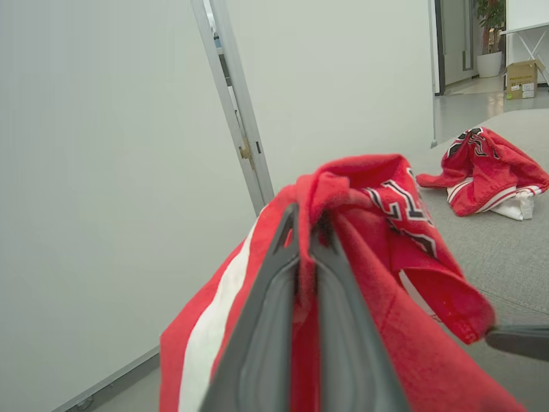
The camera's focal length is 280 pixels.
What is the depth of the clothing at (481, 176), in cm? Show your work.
Real size ~ 16.5 cm
Endpoints: (448, 150), (531, 216)
Size in pixels = sqrt((531 - 448)**2 + (216 - 150)**2) = 106 px
Depth = focal length * real size / size in pixels = 280 * 16.5 / 106 = 43.6 cm
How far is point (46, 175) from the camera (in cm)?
53.4
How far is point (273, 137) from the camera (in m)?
0.829
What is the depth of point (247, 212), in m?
0.822
